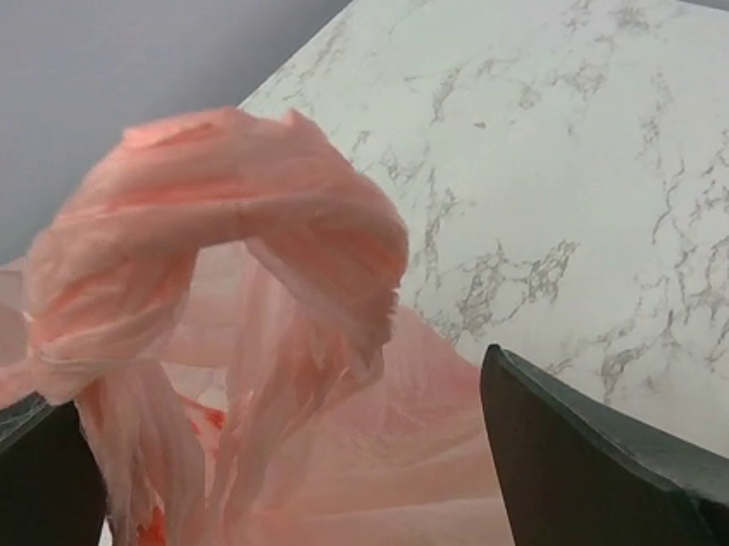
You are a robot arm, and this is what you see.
Looking at this photo, what's the depth of point column 728, row 474? (Unit: mm) Roughly is fine. Number only.
84
Depth order question: does point column 476, row 324 come after point column 671, row 397 going away from the camera? Yes or no?
Yes
For the log: distance between point column 728, row 474 and point column 671, row 397? (Unit: mm) Roughly is fine. Number only.
325
